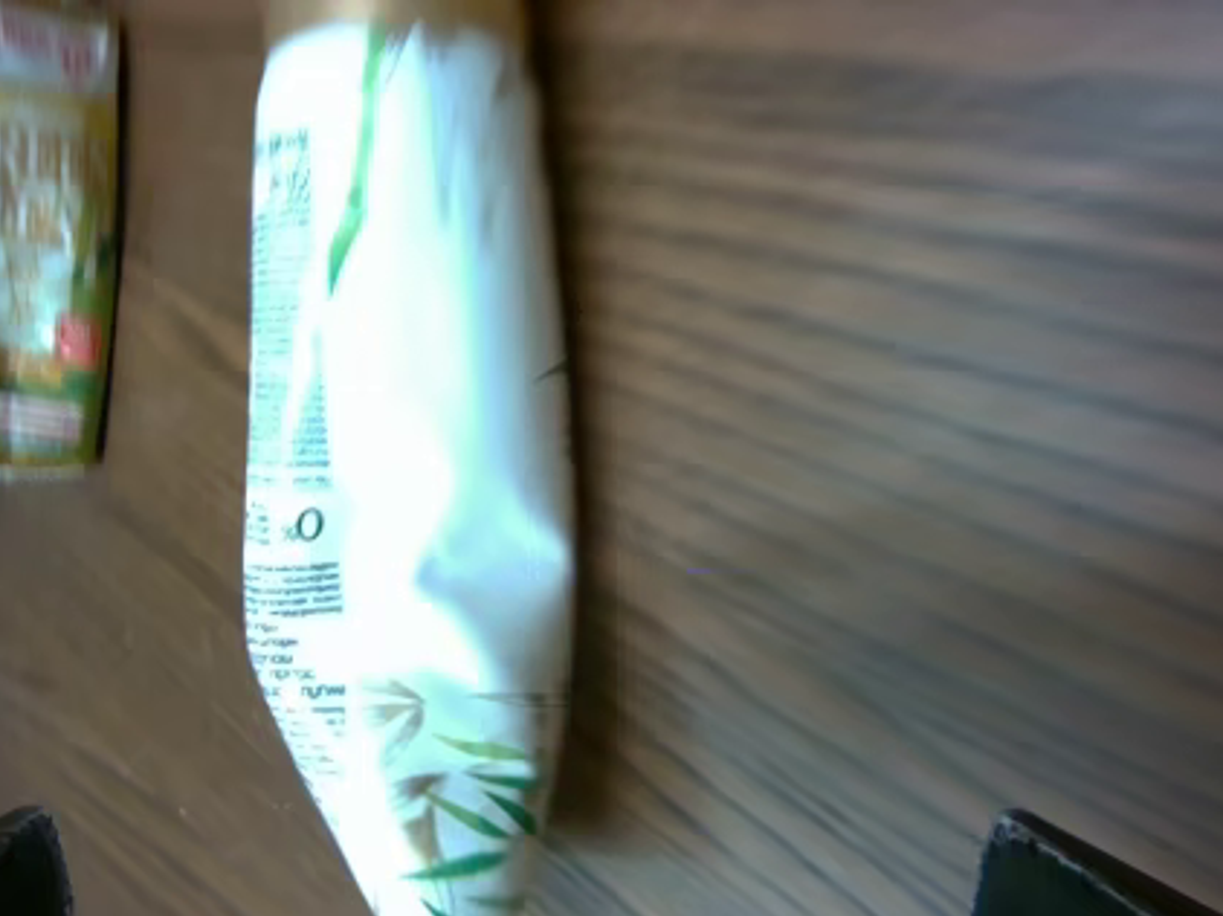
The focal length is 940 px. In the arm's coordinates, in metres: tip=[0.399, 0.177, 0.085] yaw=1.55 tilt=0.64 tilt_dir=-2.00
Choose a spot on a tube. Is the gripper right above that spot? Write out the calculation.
Tube: at (404, 546)
Where the gripper would land: (811, 631)
Offset right in the image ≈ -0.061 m
Offset up in the image ≈ 0.015 m
Image right, in the arm's axes = (cos(yaw), sin(yaw)) = (cos(1.55), sin(1.55)) = (0.021, 1.000)
Image up, in the arm's axes = (-sin(yaw), cos(yaw)) = (-1.000, 0.021)
Move = offset right × image right + offset up × image up = -0.061 × (0.021, 1.000) + 0.015 × (-1.000, 0.021) = (-0.016, -0.061) m
New position = tip + move = (0.399, 0.177) + (-0.016, -0.061) = (0.383, 0.116) m
Distance to move = √((-0.016)² + (-0.061)²) = 0.063 m
Lined up (within 0.02 m)? 0.063 ≥ 0.02, so no
